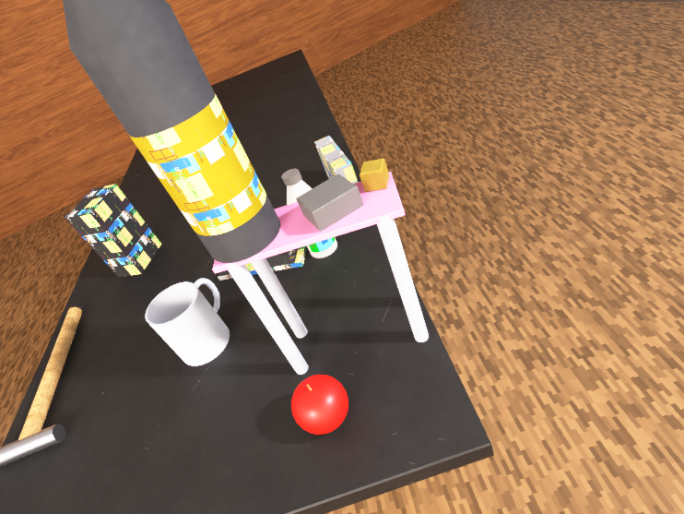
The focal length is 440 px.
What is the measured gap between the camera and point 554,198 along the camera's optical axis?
161.7cm

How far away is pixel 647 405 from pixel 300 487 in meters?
0.918

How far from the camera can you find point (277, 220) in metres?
0.497

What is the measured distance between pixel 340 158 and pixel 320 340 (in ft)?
1.249

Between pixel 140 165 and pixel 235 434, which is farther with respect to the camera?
pixel 140 165

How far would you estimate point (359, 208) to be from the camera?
0.476 meters

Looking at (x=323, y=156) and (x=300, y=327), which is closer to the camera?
(x=300, y=327)

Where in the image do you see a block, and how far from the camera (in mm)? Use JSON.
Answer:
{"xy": [330, 201], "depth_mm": 455}

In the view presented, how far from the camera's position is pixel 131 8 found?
33.1cm

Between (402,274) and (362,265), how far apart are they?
237mm

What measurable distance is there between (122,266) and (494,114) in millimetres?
1926

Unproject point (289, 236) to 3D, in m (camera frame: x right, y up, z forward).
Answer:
(-0.057, 0.022, 0.479)

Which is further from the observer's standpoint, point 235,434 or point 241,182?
point 235,434

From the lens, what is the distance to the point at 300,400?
19.92 inches

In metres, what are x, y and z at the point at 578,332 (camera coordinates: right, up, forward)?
(0.649, -0.208, 1.194)

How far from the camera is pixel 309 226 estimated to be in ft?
1.579

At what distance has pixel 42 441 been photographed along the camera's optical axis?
642mm

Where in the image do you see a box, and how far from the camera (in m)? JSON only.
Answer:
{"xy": [114, 230], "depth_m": 0.890}

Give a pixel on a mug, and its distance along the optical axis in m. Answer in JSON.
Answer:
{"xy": [194, 326], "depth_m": 0.644}

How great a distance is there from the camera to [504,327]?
1.280m
